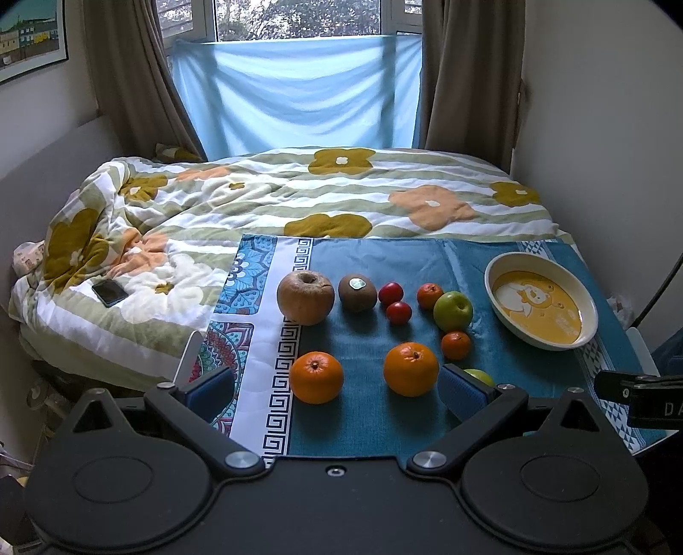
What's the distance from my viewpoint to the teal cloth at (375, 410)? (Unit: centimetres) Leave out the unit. 32.6
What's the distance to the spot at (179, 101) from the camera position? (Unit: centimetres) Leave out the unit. 129.1
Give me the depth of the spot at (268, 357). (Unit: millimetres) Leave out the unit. 378
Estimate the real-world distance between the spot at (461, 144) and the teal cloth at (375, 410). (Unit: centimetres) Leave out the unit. 155.7
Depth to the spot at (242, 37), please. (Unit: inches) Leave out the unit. 46.1
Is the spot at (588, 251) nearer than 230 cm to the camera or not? yes
